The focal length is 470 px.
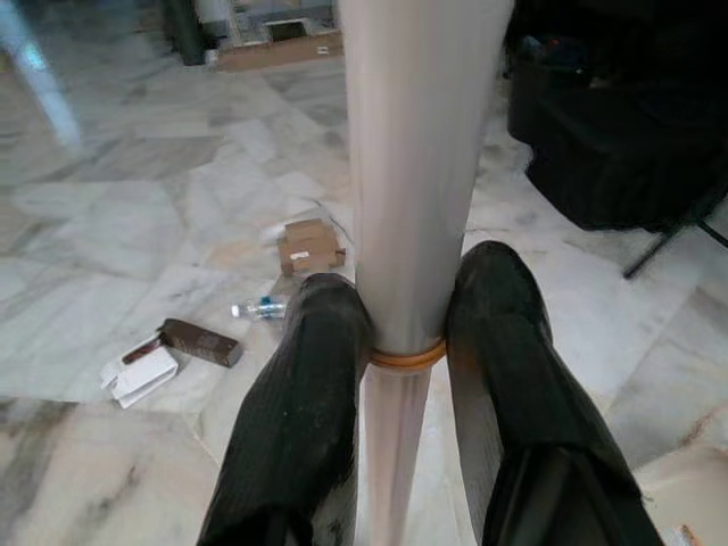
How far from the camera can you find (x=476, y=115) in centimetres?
7.0

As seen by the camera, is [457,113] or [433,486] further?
[433,486]

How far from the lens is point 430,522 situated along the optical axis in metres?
0.752

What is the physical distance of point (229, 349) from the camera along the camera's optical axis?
973mm

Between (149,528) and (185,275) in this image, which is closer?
(149,528)

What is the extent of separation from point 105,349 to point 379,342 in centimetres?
112.0

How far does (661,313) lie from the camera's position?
1.033 meters

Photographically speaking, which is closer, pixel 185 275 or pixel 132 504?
pixel 132 504

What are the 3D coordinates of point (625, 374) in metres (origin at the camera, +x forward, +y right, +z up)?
(0.929, 0.523, -0.212)

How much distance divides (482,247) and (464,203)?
26 mm

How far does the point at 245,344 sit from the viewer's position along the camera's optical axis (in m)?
1.027

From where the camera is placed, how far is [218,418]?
90.5 cm

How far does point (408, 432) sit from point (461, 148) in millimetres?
91

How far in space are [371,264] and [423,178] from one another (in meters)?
0.022

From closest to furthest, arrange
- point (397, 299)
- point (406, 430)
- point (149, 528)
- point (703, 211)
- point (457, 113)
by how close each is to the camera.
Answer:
point (457, 113), point (397, 299), point (406, 430), point (149, 528), point (703, 211)

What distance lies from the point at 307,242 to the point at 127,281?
1.556 feet

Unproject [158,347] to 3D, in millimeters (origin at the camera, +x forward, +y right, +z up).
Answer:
(996, -449, -167)

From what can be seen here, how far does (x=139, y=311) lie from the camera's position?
1.114m

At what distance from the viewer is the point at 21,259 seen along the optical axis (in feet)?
4.181

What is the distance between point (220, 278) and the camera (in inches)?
46.52

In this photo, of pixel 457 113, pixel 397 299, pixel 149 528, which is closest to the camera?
pixel 457 113

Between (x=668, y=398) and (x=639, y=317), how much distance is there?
0.199m

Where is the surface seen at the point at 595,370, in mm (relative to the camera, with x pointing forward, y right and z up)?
(940, 468, -205)
